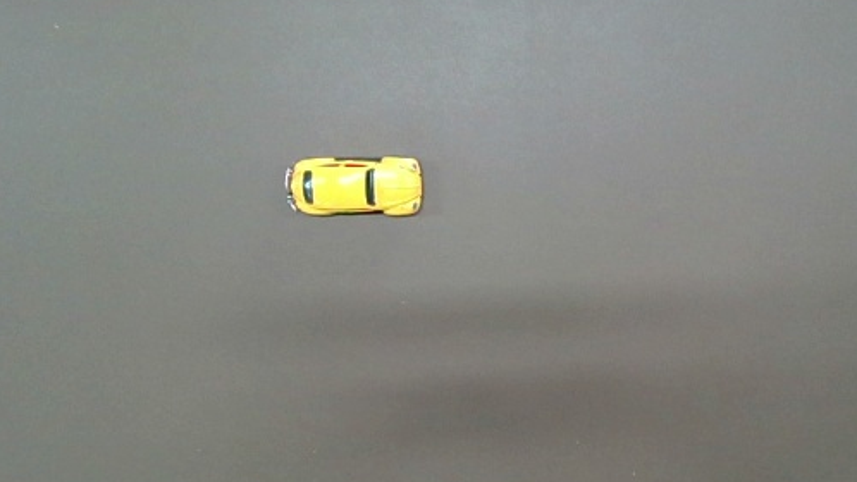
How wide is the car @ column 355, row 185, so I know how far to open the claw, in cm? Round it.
Best guess: 4cm.

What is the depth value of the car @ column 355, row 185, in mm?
Approximately 531mm.

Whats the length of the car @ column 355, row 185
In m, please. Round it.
I'd put the car @ column 355, row 185 at 0.11m.

